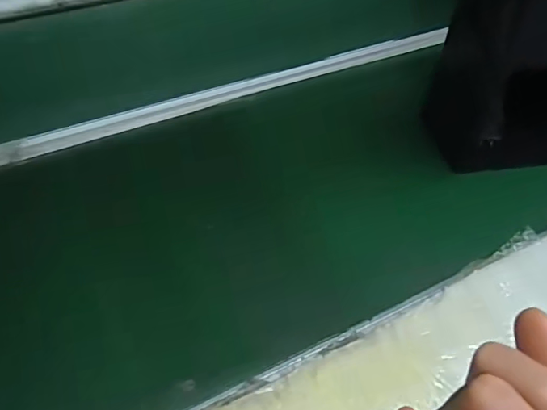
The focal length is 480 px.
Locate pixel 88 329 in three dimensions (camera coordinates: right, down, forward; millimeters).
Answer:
(-284, 191, 736)

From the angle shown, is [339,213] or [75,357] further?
[339,213]

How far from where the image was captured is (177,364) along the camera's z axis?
2.582 ft

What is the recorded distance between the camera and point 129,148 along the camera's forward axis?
0.79 metres

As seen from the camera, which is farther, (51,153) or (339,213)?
(339,213)

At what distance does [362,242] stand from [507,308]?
13.84 inches

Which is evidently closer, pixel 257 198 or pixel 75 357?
pixel 75 357

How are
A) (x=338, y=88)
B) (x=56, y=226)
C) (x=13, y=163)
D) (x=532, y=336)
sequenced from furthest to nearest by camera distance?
(x=338, y=88) > (x=56, y=226) > (x=13, y=163) > (x=532, y=336)

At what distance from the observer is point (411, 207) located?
0.81m

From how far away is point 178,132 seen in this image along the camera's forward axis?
0.83m

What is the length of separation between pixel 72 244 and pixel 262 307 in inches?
12.99

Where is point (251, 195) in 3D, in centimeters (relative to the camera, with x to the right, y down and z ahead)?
(-3.9, -1.7, 86.0)

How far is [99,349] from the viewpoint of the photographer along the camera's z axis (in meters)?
0.74

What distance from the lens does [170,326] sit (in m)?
0.80

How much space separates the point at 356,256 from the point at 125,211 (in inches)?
15.80

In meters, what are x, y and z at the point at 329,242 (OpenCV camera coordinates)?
(0.098, 0.066, 0.849)

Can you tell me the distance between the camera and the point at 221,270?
0.84m

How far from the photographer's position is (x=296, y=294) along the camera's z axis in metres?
0.84

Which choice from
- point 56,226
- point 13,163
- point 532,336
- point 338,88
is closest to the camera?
point 532,336

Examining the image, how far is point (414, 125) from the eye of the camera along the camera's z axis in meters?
0.79

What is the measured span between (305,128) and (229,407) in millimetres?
529

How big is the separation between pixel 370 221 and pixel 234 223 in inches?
9.39

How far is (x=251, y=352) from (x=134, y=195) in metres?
0.33
